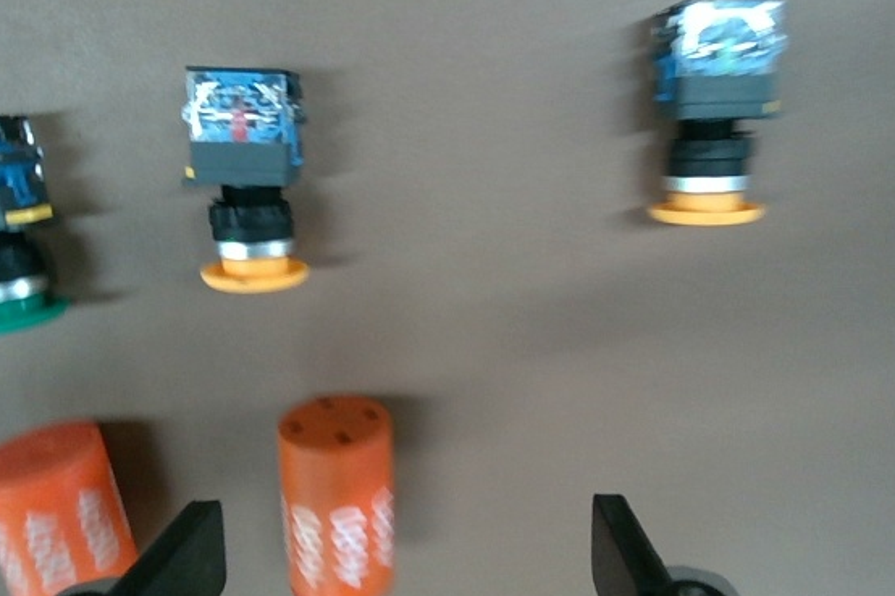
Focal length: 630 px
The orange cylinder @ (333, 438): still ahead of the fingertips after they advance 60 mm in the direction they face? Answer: Yep
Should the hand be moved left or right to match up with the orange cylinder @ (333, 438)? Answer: Relative to the gripper, the orange cylinder @ (333, 438) is on the left.
